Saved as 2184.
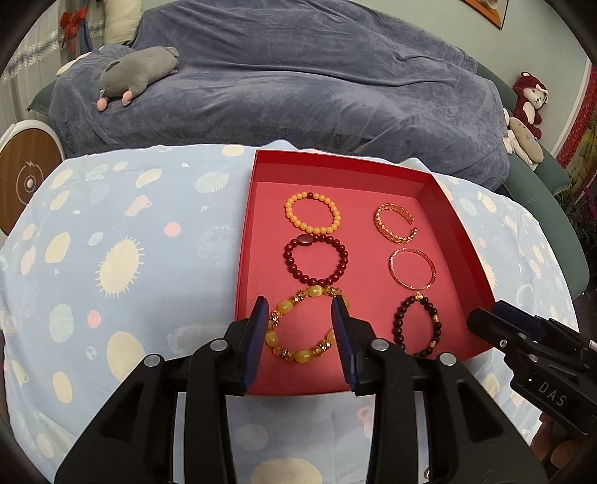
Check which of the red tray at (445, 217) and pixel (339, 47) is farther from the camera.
pixel (339, 47)
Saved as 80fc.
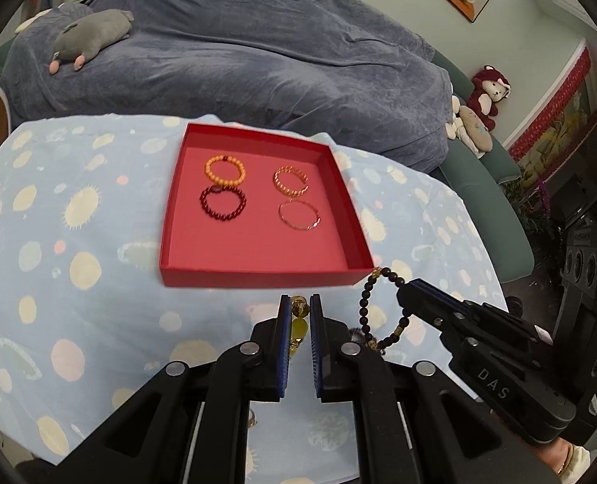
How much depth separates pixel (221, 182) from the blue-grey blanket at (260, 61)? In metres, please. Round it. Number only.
0.43
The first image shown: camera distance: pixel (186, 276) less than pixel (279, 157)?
Yes
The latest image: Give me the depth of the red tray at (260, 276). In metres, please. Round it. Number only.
0.24
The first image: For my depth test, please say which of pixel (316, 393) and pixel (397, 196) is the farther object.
pixel (397, 196)
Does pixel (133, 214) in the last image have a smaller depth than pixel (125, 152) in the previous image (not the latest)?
Yes
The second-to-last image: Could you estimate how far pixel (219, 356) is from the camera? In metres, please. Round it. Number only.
0.07
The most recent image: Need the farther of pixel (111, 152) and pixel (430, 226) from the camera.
pixel (430, 226)
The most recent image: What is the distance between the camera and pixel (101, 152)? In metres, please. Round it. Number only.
0.27
